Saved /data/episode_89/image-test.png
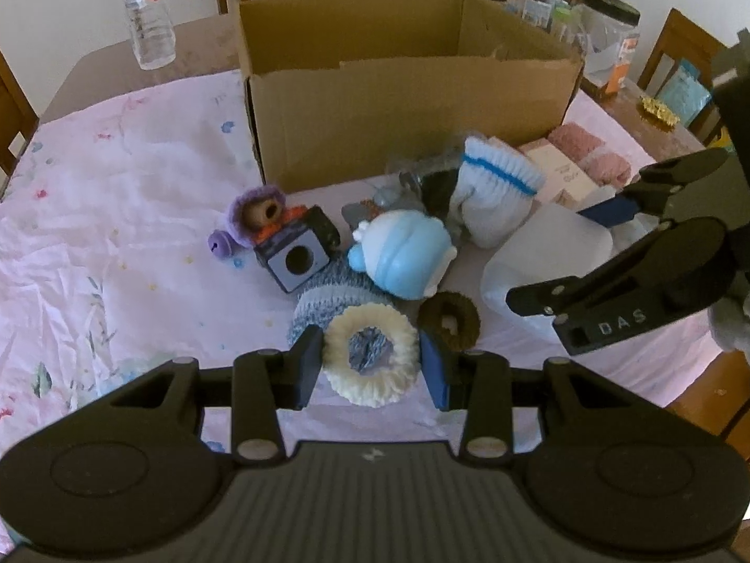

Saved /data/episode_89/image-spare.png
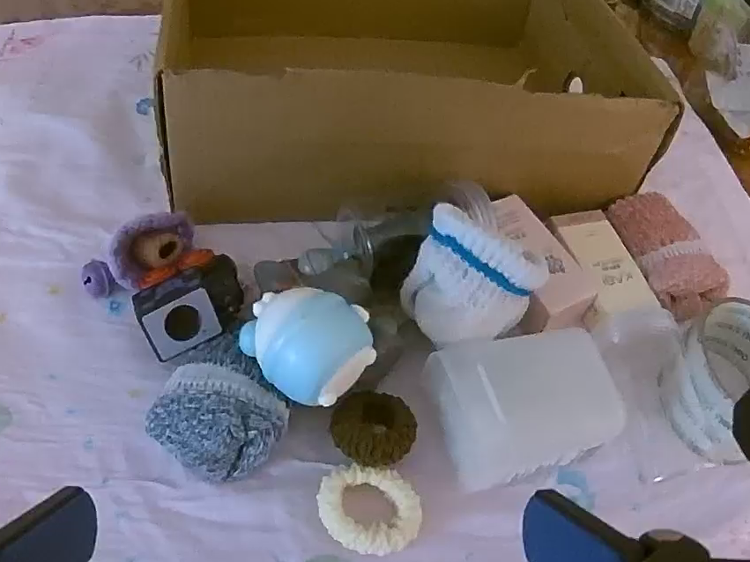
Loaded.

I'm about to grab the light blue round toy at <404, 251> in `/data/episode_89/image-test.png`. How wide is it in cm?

5.3cm

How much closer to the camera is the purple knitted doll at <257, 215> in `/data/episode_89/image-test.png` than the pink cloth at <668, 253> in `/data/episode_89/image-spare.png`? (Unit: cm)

10.3cm

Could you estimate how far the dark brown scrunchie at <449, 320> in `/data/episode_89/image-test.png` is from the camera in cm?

23.8cm

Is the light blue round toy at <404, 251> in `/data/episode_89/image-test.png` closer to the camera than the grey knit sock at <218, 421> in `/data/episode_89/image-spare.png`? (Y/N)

Y

